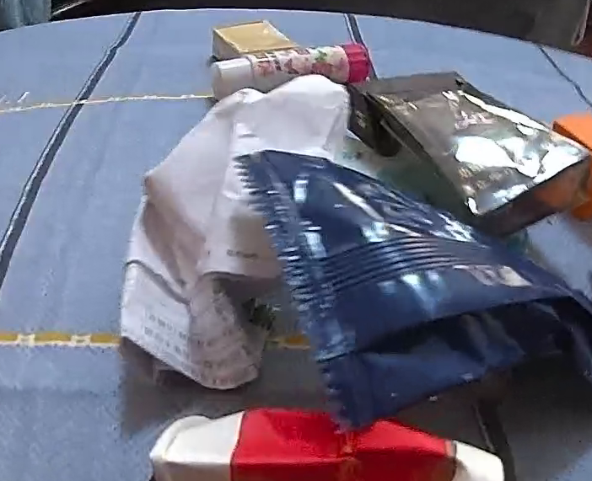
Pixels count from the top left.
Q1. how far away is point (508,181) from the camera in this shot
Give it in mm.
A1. 171 millimetres.

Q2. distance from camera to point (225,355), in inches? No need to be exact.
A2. 6 inches.

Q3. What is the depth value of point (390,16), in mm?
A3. 534 millimetres.

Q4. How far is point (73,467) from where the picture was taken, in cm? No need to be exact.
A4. 14 centimetres.

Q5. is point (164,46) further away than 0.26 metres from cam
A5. Yes.

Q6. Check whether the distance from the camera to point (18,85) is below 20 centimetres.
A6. No.

